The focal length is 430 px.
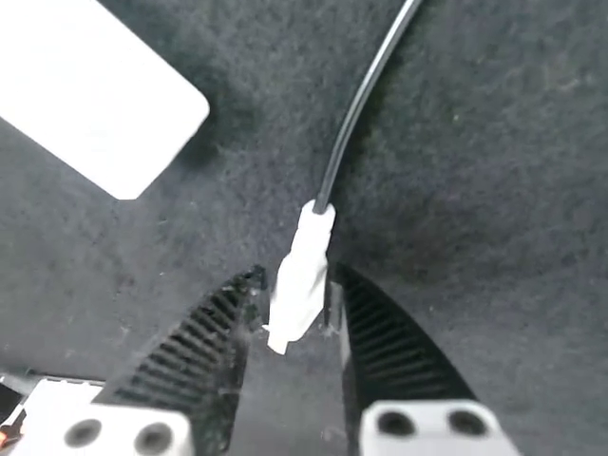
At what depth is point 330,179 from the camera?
10.5cm

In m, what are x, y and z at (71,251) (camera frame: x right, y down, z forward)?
(-0.080, 0.010, 0.153)

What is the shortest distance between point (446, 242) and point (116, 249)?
10.6 centimetres

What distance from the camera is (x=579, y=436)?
6.50 inches

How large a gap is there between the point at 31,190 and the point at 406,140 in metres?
0.12

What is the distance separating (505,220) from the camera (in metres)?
0.11

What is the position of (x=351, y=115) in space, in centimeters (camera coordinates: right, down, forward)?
(1.2, -2.3, 9.5)

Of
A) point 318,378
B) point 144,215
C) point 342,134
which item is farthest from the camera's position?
point 318,378

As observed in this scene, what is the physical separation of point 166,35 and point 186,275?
0.08 m

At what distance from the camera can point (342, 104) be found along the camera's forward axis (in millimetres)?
96

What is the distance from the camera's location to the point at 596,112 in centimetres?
8.6

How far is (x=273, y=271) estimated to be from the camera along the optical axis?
5.43 inches

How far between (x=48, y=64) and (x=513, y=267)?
0.12 m

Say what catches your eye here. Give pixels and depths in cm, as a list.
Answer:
- white plug (302, 256): 11.3 cm

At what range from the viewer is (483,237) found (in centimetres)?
11.2

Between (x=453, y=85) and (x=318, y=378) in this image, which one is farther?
(x=318, y=378)

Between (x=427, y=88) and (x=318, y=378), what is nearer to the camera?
(x=427, y=88)

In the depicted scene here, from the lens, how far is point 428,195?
0.11 m
